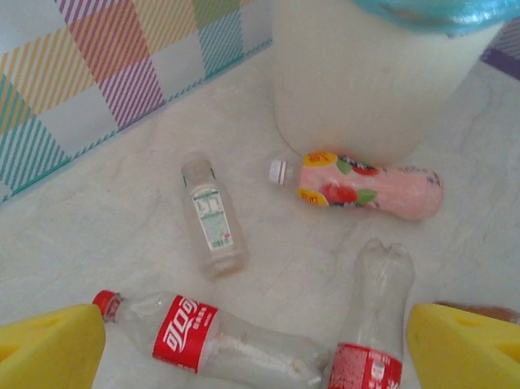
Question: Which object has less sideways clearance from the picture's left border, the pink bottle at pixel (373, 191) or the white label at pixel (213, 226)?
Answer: the white label

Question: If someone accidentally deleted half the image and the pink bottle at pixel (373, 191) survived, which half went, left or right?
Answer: left

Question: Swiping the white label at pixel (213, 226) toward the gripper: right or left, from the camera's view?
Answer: right

